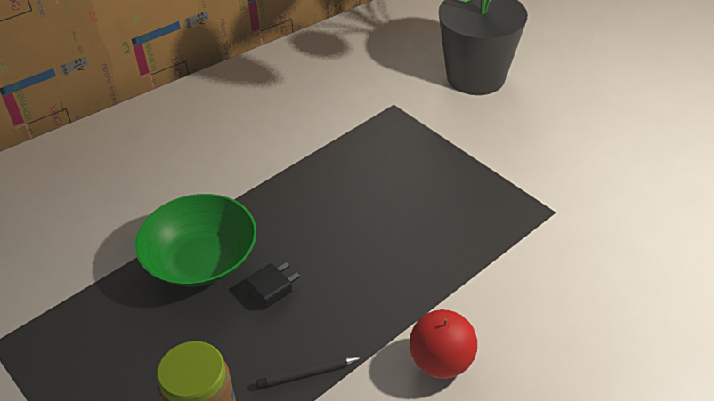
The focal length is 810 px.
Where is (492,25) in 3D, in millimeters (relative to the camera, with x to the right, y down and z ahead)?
(201, -260, 1203)

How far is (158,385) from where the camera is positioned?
2.607 feet

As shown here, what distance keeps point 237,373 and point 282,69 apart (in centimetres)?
58.0

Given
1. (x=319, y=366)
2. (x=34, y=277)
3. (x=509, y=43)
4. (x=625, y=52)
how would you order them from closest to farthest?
(x=319, y=366)
(x=34, y=277)
(x=509, y=43)
(x=625, y=52)

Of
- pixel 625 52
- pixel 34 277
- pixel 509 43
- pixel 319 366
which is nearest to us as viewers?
pixel 319 366

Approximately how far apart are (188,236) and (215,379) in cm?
33.2

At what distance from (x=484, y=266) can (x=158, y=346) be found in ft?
1.355

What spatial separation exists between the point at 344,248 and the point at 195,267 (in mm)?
193

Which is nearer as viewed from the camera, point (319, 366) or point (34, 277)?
point (319, 366)

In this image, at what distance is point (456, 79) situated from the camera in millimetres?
1272

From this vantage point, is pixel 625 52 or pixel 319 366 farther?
pixel 625 52

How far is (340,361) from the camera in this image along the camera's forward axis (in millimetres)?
928

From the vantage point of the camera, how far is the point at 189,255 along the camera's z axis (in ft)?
3.448

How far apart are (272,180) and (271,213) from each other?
6.5 centimetres

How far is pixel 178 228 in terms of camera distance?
1071 millimetres

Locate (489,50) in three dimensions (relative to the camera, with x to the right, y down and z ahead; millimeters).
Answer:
(195, -222, 1199)

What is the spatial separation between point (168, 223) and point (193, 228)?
0.033 m

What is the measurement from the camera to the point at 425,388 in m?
0.913

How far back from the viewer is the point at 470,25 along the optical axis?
1204 millimetres

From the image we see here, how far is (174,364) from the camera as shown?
79.1 cm

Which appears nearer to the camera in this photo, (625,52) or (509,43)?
(509,43)

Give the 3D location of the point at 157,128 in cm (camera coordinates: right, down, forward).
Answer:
(-30.5, -11.0, 123.7)

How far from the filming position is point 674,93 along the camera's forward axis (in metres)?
1.275
